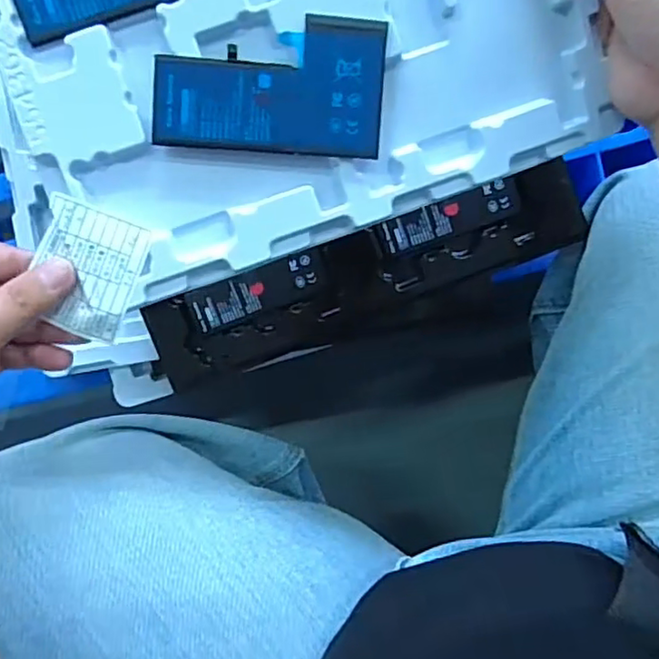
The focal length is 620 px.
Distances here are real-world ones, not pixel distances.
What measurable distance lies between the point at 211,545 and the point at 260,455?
9.1 centimetres

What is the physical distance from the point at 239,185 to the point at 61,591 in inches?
8.54

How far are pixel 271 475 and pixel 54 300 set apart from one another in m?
0.211

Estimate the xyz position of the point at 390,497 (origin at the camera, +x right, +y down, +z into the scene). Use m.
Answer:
(0.059, 0.161, 0.633)

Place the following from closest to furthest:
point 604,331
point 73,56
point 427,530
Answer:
point 73,56, point 604,331, point 427,530

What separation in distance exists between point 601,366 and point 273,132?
0.221 metres

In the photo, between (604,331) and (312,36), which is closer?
(312,36)

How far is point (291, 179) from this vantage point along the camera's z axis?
0.294 meters

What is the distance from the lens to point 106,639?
31.5cm

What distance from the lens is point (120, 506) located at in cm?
33.8

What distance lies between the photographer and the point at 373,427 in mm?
637

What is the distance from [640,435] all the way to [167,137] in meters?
0.280

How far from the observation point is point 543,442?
1.261ft

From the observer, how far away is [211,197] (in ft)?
0.960

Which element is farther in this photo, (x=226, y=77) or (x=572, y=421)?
(x=572, y=421)

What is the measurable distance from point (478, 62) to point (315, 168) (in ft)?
0.312

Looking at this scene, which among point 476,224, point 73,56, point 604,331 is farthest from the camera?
point 476,224

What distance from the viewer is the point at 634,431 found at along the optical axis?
339 mm

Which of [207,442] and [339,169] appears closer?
[339,169]

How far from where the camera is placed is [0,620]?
0.305 metres

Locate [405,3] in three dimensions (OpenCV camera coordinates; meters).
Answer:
(0.036, -0.154, 0.281)

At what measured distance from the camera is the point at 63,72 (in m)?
0.264

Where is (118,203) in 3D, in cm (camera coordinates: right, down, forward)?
(-9.8, -5.9, 28.0)
